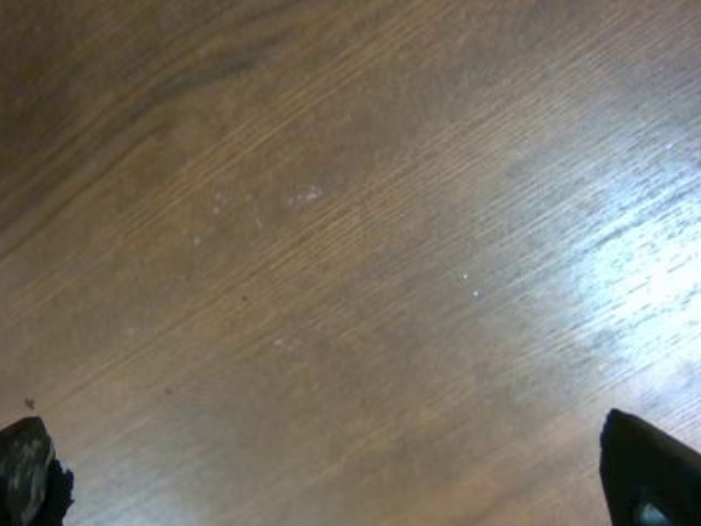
farther object (point x=128, y=23 | point x=428, y=354): point x=428, y=354
farther object (point x=672, y=40 | point x=582, y=520): point x=582, y=520
farther object (point x=505, y=331 | point x=230, y=41): point x=505, y=331
measured distance point x=672, y=40 to point x=582, y=520 (cm): 24
point x=25, y=220 to point x=505, y=331 straight line (cm): 23
true distance point x=128, y=23 to point x=428, y=354 (cm): 20
